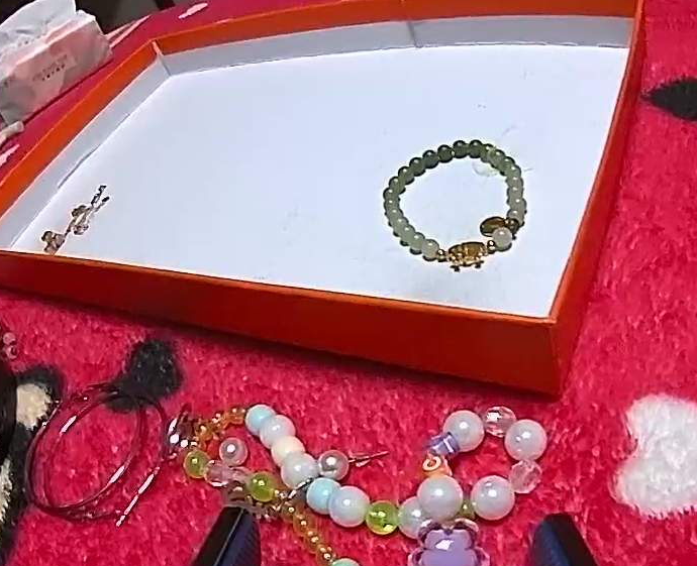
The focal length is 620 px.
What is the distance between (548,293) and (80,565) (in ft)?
0.502

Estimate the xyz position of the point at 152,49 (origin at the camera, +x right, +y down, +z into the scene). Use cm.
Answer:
(-13.0, -15.6, 37.7)

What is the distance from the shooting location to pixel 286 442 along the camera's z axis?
0.507ft

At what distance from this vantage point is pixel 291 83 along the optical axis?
315 millimetres

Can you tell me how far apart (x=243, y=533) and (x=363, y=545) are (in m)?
0.039

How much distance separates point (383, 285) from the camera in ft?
0.620

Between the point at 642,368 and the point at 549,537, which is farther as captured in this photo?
the point at 642,368

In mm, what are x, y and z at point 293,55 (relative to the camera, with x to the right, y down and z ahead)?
(-32, -130, 337)

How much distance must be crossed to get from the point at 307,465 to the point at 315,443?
0.012m

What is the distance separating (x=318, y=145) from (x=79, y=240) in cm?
12.4

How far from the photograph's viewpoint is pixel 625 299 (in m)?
0.158

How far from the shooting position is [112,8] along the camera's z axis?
2631mm

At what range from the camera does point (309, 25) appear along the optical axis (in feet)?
1.050

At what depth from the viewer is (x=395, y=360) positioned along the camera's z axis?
16.2 cm

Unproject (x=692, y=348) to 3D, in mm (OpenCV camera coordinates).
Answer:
(87, 15, 139)

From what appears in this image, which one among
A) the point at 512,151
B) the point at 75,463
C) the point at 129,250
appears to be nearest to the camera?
the point at 75,463

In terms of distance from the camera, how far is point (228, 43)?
0.352 m

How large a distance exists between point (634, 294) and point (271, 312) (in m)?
0.100

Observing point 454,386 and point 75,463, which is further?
point 75,463

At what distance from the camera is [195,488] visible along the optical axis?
0.530ft

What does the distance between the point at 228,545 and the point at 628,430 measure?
0.093 metres

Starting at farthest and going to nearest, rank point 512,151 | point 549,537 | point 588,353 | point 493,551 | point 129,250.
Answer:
point 129,250
point 512,151
point 588,353
point 493,551
point 549,537
